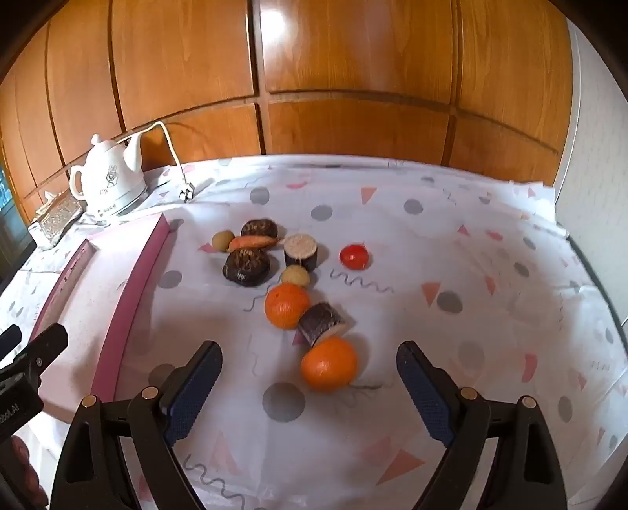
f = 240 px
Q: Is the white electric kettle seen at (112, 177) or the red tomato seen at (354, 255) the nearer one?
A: The red tomato.
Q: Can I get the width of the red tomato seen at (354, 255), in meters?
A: I'd estimate 0.031 m.
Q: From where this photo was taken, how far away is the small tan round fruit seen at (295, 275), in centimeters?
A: 22.7 cm.
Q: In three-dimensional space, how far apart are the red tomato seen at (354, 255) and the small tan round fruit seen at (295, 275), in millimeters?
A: ~65 mm
